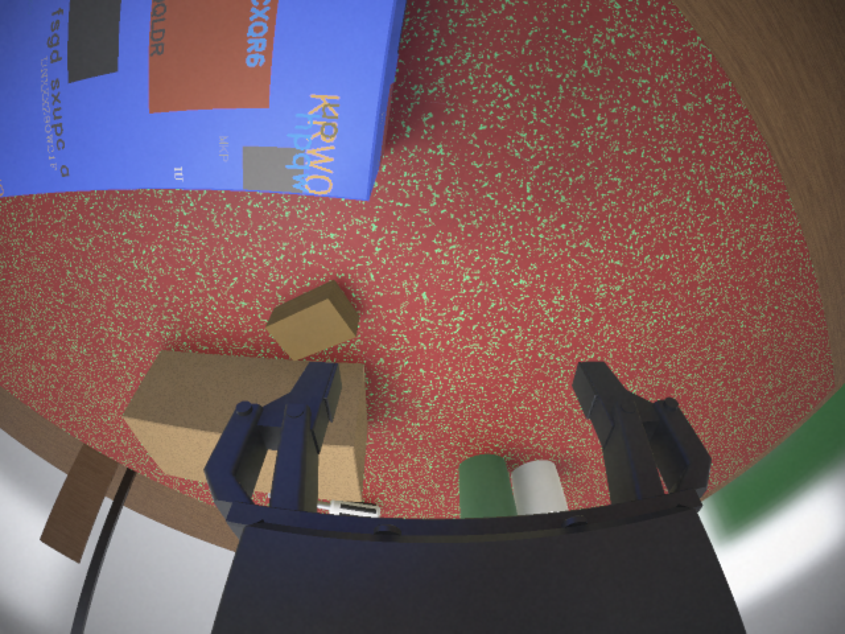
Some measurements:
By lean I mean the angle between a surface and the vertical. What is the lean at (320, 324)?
90°
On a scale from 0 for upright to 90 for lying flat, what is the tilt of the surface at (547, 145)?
90°
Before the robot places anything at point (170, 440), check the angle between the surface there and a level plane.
0°
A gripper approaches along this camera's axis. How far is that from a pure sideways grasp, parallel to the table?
53°
